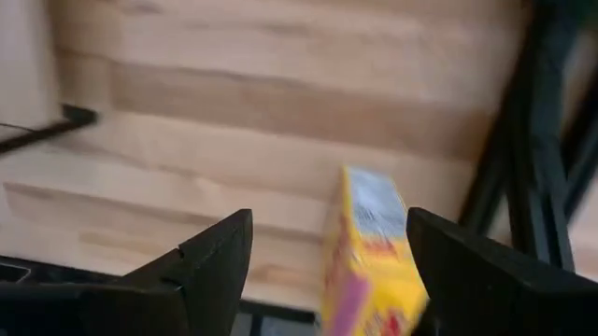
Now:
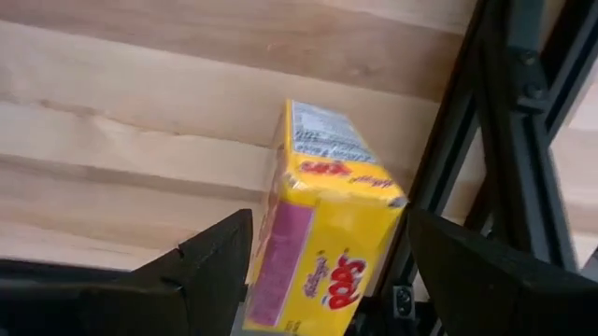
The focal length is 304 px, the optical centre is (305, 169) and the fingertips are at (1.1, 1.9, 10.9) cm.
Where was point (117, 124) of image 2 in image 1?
[212, 183]
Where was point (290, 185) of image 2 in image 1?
[353, 261]
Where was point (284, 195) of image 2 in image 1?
[350, 268]
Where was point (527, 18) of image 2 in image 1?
[548, 110]
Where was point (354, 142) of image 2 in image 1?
[398, 215]
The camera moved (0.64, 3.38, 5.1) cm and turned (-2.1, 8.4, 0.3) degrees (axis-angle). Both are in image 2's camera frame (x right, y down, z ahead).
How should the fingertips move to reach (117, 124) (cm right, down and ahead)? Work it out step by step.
Same point in image 1: (212, 183)
Lens distortion: small
Without the rotation = (212, 183) rotated by (2.1, -8.4, -0.3) degrees = (161, 173)
Disparity in y = 173 - 124 = 49 px
Pixels from centre = 173 - 169 = 4 px
Depth = (focal length × move down - pixels from centre × move ahead) / disparity = (304 × 3.38 - 4 × 5.1) / 49 = (1027.52 - 20.4) / 49 = 1007.12 / 49 = 20.6 cm
Right of the camera ≈ -12.9 cm
Down from the camera ≈ -3.1 cm
From the fingertips = (right, down, depth) - fingertips = (-12.9, -3.1, 20.6) - (1.1, 1.9, 10.9) = (-14.0, -5.0, 9.7) cm
Would the fingertips close on that exact spot? no
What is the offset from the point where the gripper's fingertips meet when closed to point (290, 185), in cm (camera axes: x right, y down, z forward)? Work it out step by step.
Same point in image 1: (353, 261)
Lens distortion: small
Without the rotation = (353, 261) rotated by (2.1, -8.4, -0.3) degrees = (308, 248)
Disparity in y = 248 - 185 = 63 px
Pixels from centre = 248 - 169 = 79 px
Depth = (focal length × move down - pixels from centre × move ahead) / disparity = (304 × 3.38 - 79 × 5.1) / 63 = (1027.52 - 402.9) / 63 = 624.62 / 63 = 9.9 cm
Right of the camera = (x - centre x) × depth / focal length = (290 - 305) × 9.9 / 304 = -0.5 cm
Down from the camera = (y - centre y) × depth / focal length = (185 - 169) × 9.9 / 304 = 0.5 cm
From the fingertips = (right, down, depth) - fingertips = (-0.5, 0.5, 9.9) - (1.1, 1.9, 10.9) = (-1.6, -1.4, -1.0) cm
Would the fingertips close on that exact spot? maybe
